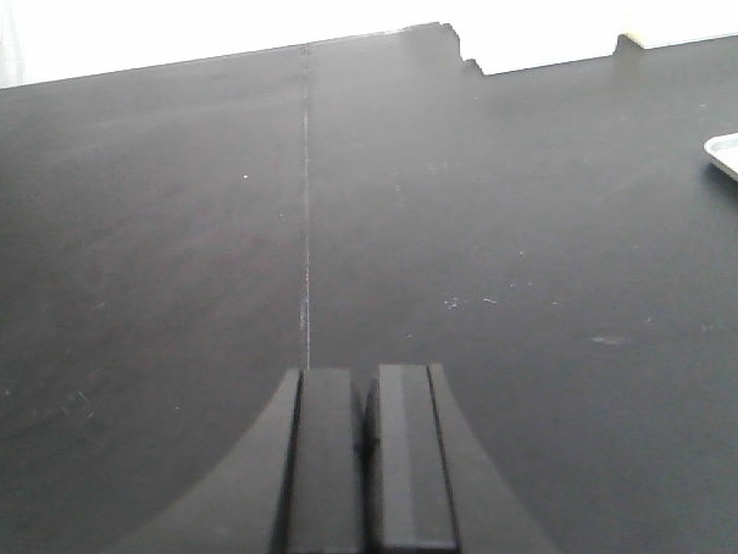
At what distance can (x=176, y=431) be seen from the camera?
287 millimetres

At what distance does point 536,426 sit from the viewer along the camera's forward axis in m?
0.265

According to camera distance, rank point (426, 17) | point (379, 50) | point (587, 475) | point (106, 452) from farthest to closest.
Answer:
point (426, 17) > point (379, 50) > point (106, 452) > point (587, 475)

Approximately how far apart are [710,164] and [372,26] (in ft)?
1.558

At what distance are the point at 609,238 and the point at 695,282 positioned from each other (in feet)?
0.181

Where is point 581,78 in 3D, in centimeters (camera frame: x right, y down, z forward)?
(19.5, -18.2, 55.0)

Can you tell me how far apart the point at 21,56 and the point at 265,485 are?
830mm

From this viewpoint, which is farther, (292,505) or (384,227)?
(384,227)

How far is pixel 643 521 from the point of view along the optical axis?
227 millimetres

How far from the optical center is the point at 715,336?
0.293 meters

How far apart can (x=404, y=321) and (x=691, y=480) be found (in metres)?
0.148

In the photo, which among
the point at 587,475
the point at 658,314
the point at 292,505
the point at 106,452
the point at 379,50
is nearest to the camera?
the point at 292,505

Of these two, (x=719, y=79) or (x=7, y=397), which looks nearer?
(x=7, y=397)

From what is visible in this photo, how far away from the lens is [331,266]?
1.226 feet

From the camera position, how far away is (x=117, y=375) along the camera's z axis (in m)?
0.321

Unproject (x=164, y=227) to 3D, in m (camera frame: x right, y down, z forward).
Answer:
(-0.149, -0.036, 0.436)

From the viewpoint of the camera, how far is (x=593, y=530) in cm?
22.7

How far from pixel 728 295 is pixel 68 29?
2.462 feet

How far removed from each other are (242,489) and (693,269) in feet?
1.048

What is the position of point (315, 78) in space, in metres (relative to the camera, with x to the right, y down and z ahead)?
(-0.058, -0.214, 0.642)

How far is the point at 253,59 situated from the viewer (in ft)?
2.358

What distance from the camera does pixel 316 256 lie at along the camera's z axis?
384 mm

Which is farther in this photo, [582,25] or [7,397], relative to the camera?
[582,25]
